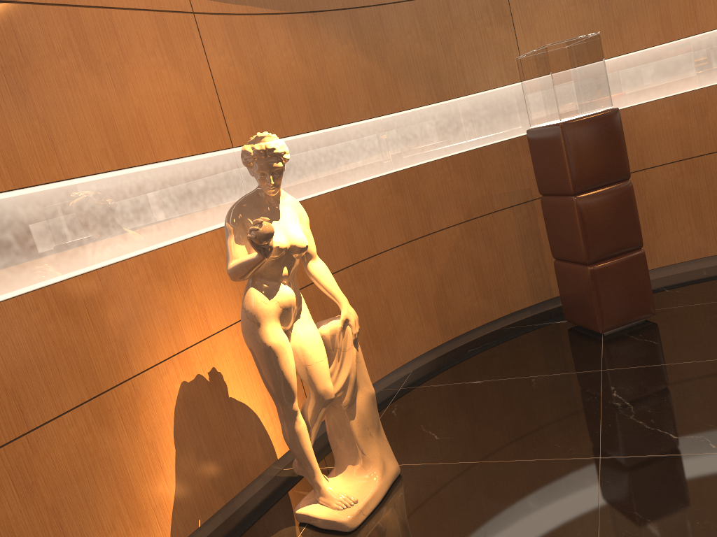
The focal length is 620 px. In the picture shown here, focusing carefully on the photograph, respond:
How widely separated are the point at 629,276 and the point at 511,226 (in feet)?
3.32

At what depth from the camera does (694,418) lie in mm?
3020

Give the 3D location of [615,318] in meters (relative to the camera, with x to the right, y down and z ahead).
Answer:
(1.77, 0.34, 4.27)

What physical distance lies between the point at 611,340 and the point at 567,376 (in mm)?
582

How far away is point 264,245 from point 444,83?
2.70 meters

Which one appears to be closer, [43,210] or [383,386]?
[43,210]

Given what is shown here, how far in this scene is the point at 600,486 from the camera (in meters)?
2.70

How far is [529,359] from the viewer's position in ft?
13.9

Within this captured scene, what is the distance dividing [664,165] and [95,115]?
14.0 ft

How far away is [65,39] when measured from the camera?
273 centimetres

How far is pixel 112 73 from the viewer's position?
2912 millimetres

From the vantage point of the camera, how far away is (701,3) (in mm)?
4706

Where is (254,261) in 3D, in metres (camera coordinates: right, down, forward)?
(-0.43, -0.03, 2.54)

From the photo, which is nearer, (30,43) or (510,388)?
(30,43)

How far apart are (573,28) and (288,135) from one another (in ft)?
8.29

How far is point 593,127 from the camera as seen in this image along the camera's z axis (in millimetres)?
4057

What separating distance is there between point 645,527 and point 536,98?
2.85m

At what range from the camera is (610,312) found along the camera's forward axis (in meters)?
4.25

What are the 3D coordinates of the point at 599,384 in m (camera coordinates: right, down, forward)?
(1.41, 0.68, 3.62)

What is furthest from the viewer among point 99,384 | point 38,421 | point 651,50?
point 651,50

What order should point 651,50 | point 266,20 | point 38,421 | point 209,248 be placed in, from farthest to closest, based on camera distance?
point 651,50 > point 266,20 > point 209,248 > point 38,421

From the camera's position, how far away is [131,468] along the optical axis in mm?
2764

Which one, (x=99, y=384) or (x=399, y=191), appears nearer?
(x=99, y=384)
